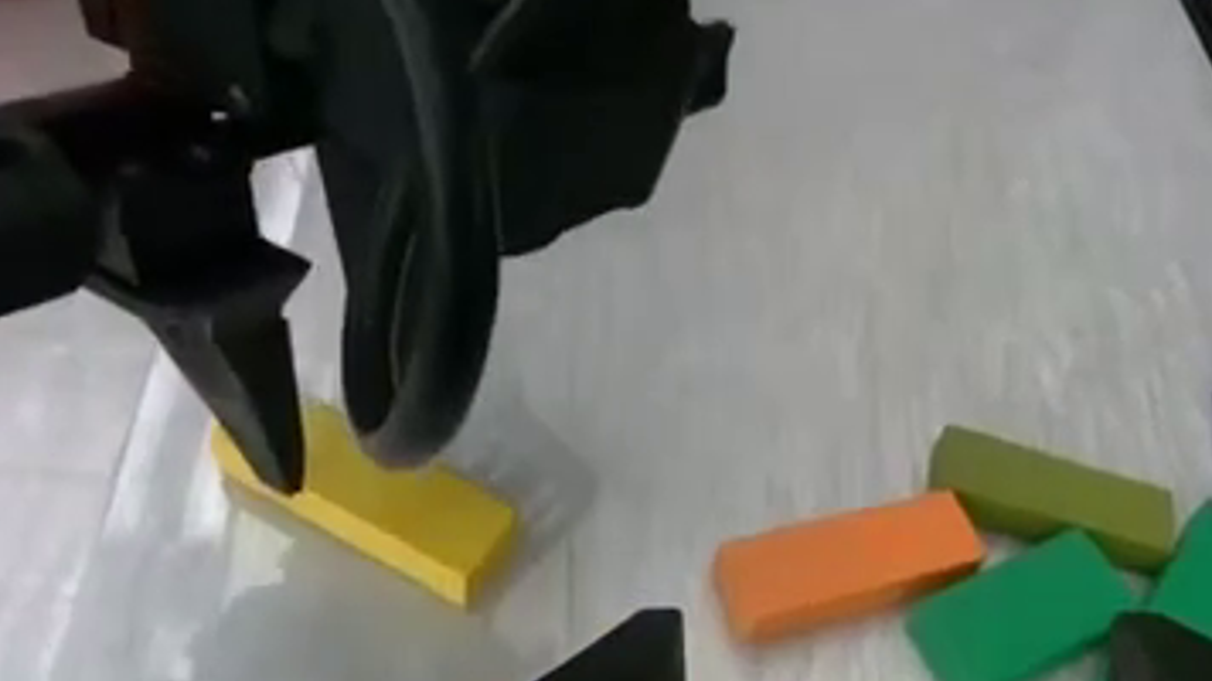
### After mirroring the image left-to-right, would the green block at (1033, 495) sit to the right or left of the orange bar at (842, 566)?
left

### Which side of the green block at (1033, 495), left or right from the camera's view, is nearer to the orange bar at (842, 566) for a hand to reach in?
left

